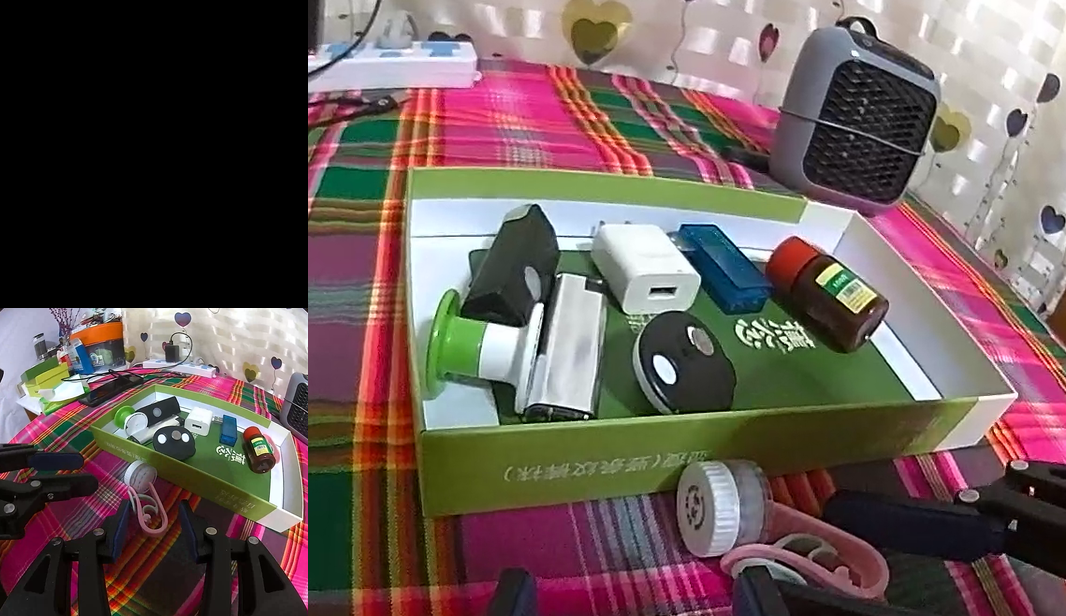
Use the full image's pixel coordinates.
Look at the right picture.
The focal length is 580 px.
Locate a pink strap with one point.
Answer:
(808,559)

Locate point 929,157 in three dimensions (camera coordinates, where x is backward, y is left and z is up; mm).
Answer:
(-758, -344, 227)

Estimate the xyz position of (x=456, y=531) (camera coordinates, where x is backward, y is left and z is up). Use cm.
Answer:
(-13.6, 6.1, -5.8)

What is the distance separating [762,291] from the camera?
0.842 feet

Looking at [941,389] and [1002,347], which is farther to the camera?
[1002,347]

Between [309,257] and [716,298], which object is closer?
[309,257]

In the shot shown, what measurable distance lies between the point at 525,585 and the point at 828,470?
0.13m

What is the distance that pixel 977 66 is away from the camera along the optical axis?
660mm

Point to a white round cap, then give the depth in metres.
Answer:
(716, 506), 0.146 metres

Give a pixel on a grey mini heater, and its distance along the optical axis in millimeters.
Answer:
(855, 121), 381 millimeters

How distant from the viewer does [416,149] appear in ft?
0.99

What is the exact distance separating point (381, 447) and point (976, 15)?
78.4 cm

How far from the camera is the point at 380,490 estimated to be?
137 millimetres

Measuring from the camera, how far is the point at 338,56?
0.36m

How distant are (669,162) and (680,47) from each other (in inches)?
10.53

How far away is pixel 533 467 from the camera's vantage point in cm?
13.6

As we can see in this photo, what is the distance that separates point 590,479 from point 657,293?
10.1 centimetres

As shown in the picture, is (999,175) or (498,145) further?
(999,175)

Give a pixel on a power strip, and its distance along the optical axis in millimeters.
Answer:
(398,69), 387 millimeters

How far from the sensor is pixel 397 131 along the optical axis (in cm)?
32.1

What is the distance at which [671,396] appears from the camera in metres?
0.18
